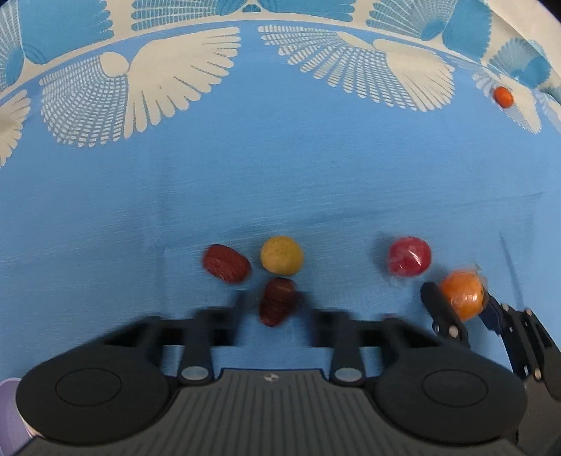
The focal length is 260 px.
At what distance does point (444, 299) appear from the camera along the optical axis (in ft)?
0.480

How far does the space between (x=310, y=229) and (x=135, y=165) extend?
15.3 centimetres

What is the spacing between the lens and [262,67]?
0.230 m

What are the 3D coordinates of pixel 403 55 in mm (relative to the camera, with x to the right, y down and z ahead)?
(174, -240, 257)

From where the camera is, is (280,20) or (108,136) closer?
(108,136)

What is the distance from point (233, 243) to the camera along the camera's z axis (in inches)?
7.02

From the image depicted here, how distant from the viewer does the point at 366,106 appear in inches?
8.75

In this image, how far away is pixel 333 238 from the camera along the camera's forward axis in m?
0.182

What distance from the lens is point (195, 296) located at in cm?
16.6

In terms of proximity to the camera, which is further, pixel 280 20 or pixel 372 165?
pixel 280 20

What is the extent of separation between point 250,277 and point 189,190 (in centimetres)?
8.0

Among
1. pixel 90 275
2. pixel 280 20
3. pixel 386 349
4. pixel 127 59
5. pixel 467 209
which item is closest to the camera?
pixel 386 349

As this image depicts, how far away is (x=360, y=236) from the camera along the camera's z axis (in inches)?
7.20

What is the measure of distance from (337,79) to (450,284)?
0.220 meters

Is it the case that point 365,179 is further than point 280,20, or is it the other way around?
point 280,20

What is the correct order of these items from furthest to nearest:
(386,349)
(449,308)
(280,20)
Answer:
(280,20) → (449,308) → (386,349)

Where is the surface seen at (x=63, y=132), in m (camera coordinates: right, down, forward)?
(-0.231, -0.113, 0.201)

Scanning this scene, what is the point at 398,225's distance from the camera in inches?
7.35

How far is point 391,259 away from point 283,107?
159 mm

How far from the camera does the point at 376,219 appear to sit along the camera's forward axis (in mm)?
187

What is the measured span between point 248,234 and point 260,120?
10.2 cm

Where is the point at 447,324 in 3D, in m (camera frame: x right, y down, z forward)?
(0.107, 0.055, 0.128)

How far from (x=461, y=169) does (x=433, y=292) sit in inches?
5.62
